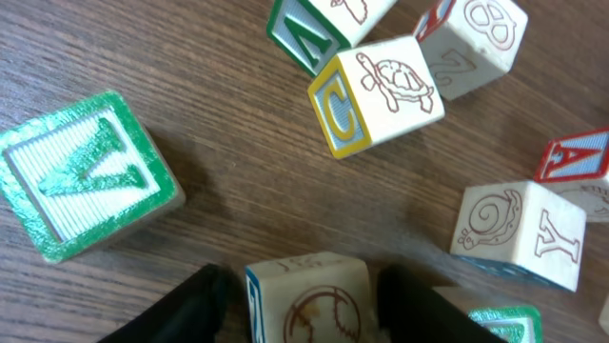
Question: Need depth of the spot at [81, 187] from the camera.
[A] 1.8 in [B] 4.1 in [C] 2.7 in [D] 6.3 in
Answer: [C]

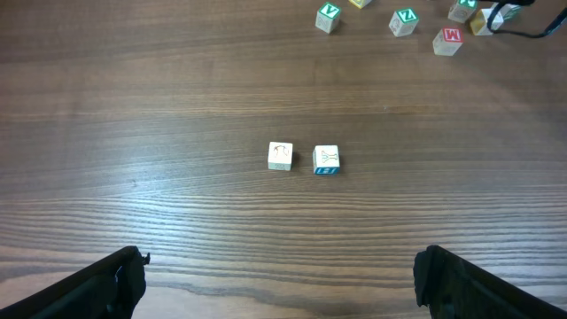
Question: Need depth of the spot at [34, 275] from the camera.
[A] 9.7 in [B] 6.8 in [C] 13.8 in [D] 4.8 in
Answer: [C]

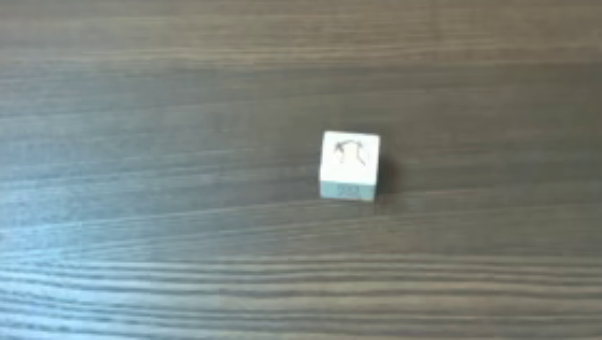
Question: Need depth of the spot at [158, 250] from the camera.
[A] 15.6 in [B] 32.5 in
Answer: [A]

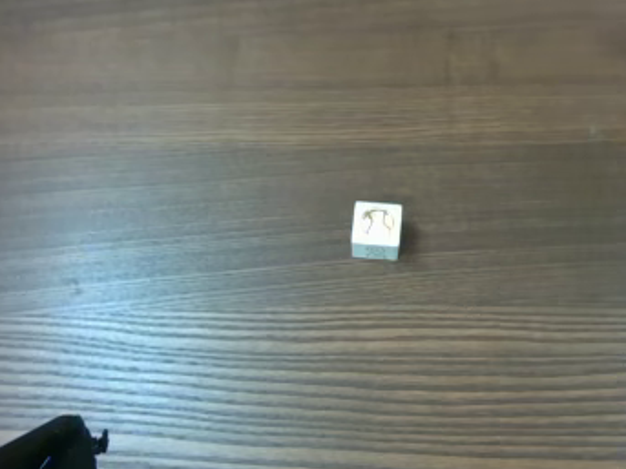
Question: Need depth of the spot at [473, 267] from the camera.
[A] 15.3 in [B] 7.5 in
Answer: [A]

